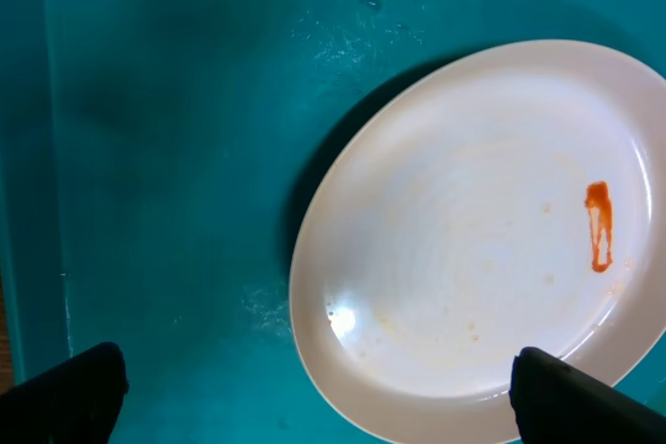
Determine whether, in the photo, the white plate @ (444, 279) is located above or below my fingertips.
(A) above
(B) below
(A) above
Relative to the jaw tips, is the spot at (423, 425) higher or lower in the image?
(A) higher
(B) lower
(B) lower
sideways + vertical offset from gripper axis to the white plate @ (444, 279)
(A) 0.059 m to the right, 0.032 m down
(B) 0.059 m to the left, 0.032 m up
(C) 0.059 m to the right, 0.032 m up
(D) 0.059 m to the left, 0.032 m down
(A) 0.059 m to the right, 0.032 m down
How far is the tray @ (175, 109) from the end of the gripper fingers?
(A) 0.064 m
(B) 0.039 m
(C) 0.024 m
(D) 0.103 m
(D) 0.103 m
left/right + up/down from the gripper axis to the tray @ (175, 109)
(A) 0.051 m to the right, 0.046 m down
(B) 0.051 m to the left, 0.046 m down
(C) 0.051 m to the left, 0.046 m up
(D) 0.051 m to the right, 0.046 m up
(C) 0.051 m to the left, 0.046 m up
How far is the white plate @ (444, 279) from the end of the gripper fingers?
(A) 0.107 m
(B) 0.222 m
(A) 0.107 m
